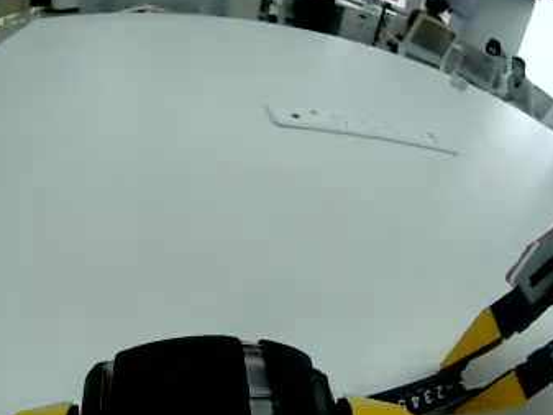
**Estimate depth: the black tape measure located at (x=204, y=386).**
That's 73 mm.

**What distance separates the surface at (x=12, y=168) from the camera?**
Roughly 228 mm.

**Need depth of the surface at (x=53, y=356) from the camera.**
About 137 mm.

